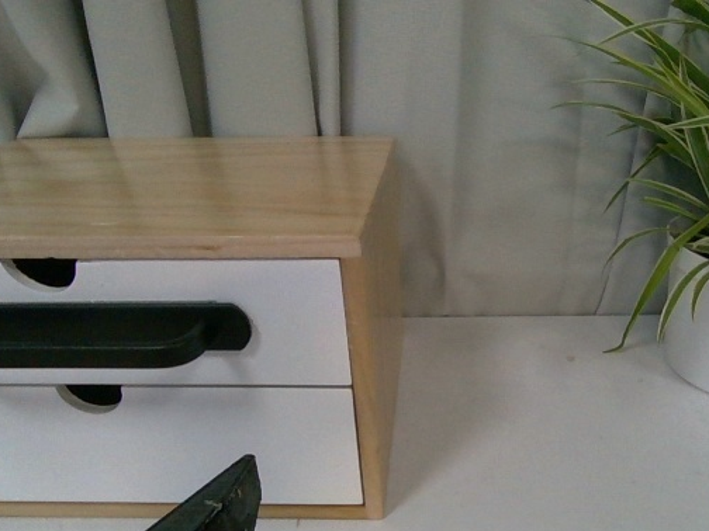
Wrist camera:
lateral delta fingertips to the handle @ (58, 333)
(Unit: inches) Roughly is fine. 8 inches to the left.
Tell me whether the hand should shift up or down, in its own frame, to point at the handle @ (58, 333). Down.
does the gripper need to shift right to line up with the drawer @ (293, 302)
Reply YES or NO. NO.
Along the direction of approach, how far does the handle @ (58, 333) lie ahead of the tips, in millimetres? 179 millimetres.
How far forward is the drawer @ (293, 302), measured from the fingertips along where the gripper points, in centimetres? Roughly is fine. 20 centimetres.
